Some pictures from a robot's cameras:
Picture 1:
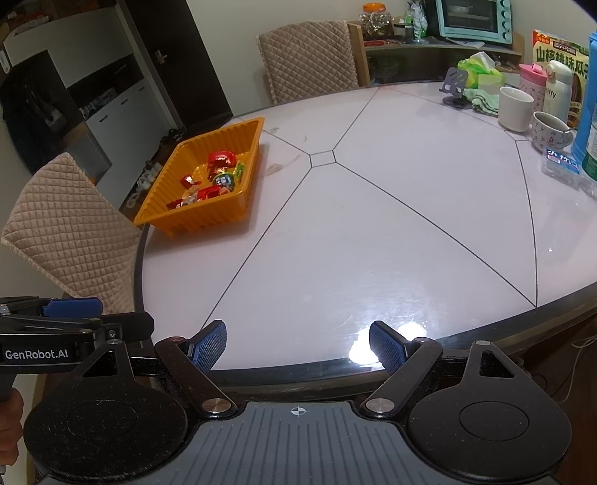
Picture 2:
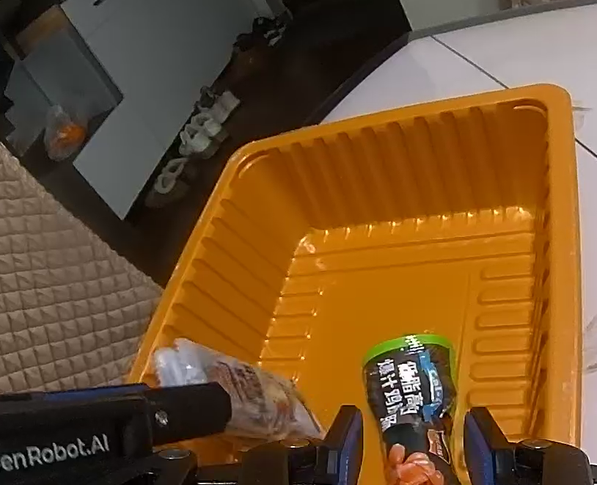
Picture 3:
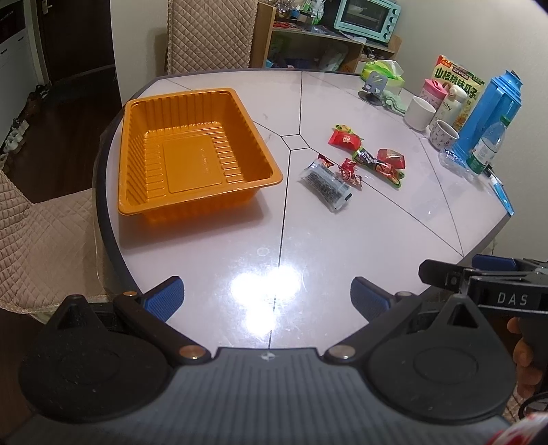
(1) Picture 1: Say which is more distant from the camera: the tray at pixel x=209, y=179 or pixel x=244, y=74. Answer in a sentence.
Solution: Measured from the camera, the farther of the tray at pixel x=209, y=179 and pixel x=244, y=74 is pixel x=244, y=74.
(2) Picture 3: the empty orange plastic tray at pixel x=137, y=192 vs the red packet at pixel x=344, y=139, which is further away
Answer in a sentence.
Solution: Of the empty orange plastic tray at pixel x=137, y=192 and the red packet at pixel x=344, y=139, the more distant from the viewpoint is the red packet.
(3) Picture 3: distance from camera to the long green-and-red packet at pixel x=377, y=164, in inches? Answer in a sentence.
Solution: The z-distance from the camera to the long green-and-red packet at pixel x=377, y=164 is 18.7 in.
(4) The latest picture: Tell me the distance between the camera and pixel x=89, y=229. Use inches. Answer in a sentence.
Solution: The range from the camera to pixel x=89, y=229 is 25.4 in.
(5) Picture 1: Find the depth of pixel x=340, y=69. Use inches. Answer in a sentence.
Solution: The depth of pixel x=340, y=69 is 43.8 in.
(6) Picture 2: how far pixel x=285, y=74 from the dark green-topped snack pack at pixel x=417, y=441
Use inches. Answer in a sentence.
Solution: Taking depth into account, pixel x=285, y=74 and the dark green-topped snack pack at pixel x=417, y=441 are 98.4 in apart.
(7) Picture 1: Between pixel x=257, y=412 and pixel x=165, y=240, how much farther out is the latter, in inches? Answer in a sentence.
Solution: From the viewpoint, pixel x=165, y=240 is farther than pixel x=257, y=412 by approximately 16.3 in.
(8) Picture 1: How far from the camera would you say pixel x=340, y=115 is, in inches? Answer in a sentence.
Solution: The scene depth at pixel x=340, y=115 is 24.0 in.
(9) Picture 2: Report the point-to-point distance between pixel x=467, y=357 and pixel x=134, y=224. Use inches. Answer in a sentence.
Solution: The actual distance between pixel x=467, y=357 and pixel x=134, y=224 is close to 81.9 in.
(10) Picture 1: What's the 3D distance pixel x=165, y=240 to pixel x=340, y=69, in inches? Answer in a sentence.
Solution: Pixel x=340, y=69 lies at a distance from pixel x=165, y=240 of about 46.2 in.
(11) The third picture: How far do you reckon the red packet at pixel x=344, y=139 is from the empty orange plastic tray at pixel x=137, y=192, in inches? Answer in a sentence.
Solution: From the red packet at pixel x=344, y=139 to the empty orange plastic tray at pixel x=137, y=192 it is 16.1 in.
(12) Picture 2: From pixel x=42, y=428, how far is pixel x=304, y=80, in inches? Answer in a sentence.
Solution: The estimated distance from pixel x=304, y=80 to pixel x=42, y=428 is 94.9 in.
